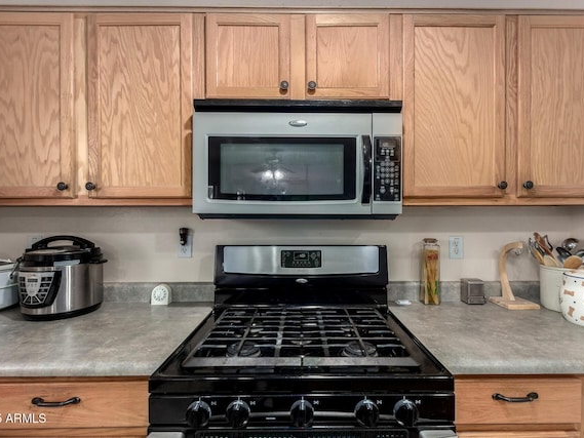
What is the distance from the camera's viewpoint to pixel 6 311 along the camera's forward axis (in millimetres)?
1518

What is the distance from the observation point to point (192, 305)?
165cm

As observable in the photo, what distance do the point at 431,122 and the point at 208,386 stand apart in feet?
4.28

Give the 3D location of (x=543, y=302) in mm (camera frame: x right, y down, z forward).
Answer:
(1207, 398, 1527)

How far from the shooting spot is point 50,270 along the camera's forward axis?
1.38m

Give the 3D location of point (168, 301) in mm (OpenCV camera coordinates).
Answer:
(-616, 412, 1657)

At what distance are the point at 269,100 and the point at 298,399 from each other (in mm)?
1092

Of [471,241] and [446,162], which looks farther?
[471,241]

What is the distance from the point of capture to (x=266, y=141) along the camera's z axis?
1.33 m

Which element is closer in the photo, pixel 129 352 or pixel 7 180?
pixel 129 352

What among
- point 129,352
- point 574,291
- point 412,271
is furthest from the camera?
point 412,271

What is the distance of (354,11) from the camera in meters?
1.39

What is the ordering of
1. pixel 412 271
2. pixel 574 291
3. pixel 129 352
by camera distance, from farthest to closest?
pixel 412 271 → pixel 574 291 → pixel 129 352

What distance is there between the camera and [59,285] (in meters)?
1.39

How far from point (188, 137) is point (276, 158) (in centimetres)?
40

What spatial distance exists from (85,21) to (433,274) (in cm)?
195

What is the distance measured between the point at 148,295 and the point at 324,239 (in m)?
0.97

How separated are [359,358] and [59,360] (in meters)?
0.92

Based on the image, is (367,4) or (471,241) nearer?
(367,4)

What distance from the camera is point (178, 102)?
141cm

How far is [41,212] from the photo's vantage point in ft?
5.68

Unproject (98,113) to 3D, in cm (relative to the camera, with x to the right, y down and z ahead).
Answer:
(-82, -45, 141)

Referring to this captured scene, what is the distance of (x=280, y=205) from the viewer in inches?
52.4
